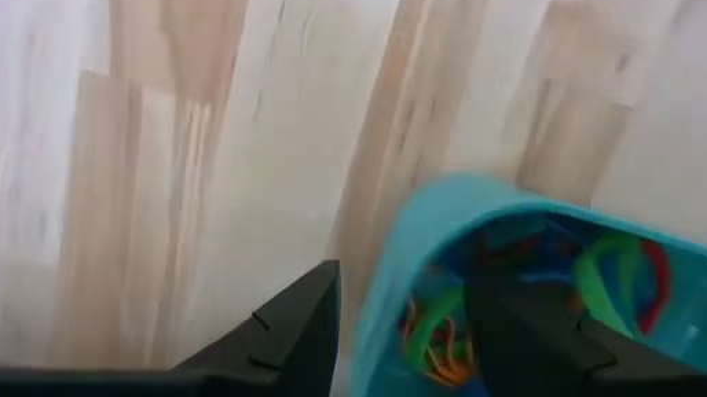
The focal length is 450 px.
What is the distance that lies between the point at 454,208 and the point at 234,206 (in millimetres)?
78

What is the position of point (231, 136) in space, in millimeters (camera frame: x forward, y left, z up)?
(146, 39, 20)

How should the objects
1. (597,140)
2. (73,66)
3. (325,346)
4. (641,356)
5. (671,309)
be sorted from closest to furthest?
(641,356)
(325,346)
(73,66)
(597,140)
(671,309)

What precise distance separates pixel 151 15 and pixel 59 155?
0.177ft

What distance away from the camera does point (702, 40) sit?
5.79 inches

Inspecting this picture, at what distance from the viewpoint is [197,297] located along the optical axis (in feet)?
0.536

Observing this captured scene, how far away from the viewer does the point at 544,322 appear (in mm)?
72

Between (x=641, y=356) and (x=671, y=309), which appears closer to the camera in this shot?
(x=641, y=356)

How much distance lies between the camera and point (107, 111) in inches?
5.51

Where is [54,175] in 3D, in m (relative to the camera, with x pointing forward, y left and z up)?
(0.145, 0.096, 0.008)

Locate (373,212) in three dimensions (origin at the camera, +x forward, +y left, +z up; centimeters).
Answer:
(15.8, -0.7, -0.5)

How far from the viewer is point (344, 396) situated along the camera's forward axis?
183 millimetres

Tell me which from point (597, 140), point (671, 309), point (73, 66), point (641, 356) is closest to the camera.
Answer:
point (641, 356)

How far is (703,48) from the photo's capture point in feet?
0.485

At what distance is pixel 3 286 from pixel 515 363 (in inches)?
6.65

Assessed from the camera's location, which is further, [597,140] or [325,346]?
[597,140]

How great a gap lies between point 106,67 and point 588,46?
15.3cm

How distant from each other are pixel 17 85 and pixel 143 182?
0.147 ft

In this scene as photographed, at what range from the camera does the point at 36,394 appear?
0.035 metres

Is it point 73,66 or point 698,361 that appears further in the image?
point 698,361

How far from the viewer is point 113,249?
0.155m

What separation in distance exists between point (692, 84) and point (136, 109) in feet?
0.616

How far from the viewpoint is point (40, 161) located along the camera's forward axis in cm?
14.3
